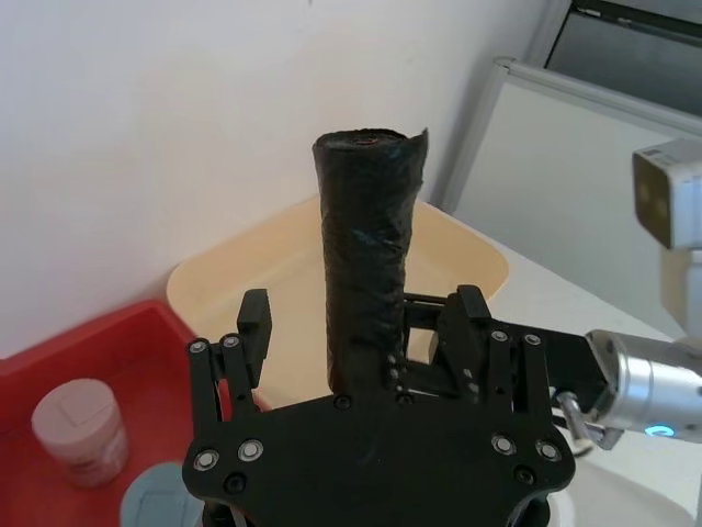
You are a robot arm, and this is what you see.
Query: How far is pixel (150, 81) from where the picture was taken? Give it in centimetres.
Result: 31.4
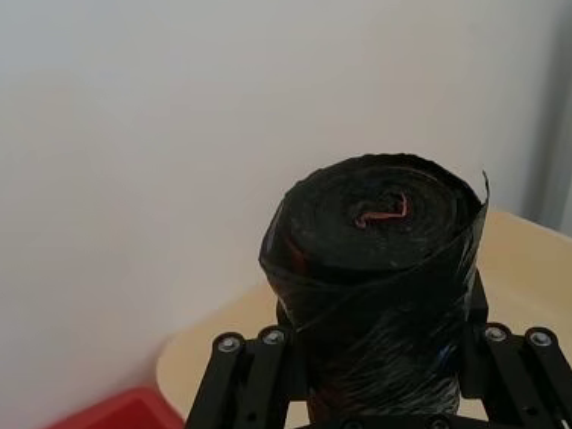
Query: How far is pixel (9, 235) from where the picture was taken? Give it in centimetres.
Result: 32.9
